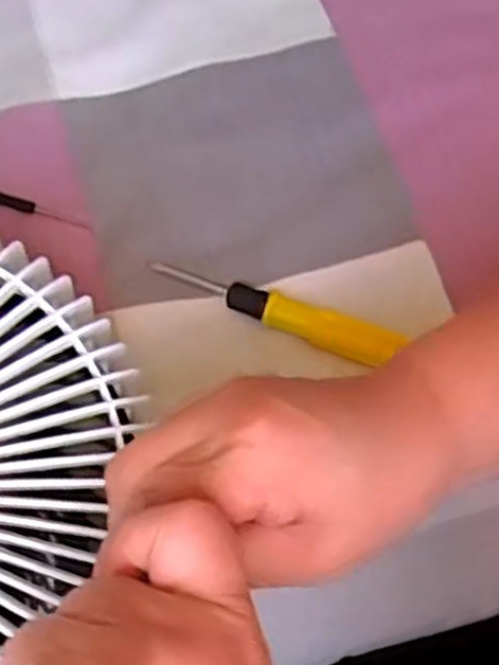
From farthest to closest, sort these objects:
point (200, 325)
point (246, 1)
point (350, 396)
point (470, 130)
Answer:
point (246, 1) > point (470, 130) > point (200, 325) > point (350, 396)

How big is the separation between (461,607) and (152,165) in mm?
276

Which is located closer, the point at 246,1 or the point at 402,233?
the point at 402,233

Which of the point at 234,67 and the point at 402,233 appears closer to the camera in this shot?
the point at 402,233

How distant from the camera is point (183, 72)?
48.8 centimetres

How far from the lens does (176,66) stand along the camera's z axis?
49.2cm

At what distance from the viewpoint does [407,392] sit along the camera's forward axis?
0.881 ft

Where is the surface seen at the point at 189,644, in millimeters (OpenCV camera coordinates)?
(-14, 73, 189)

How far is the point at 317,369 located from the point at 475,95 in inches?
7.53

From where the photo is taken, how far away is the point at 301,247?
16.94 inches

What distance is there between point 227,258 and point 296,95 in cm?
11.3

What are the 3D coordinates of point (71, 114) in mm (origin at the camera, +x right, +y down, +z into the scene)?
(-98, -120, 473)

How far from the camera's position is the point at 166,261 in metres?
0.431

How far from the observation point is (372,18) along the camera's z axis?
51.3 centimetres

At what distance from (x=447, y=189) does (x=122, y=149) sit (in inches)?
6.97

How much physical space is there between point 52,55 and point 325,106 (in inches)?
6.34

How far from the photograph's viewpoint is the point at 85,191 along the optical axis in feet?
1.477

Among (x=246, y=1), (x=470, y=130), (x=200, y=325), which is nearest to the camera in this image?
(x=200, y=325)

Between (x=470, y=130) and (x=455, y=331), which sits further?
(x=470, y=130)

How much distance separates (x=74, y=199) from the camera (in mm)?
448

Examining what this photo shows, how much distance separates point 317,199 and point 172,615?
0.935 ft

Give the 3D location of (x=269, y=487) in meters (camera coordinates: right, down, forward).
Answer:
(0.006, 0.045, 0.238)

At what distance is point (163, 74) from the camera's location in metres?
0.488
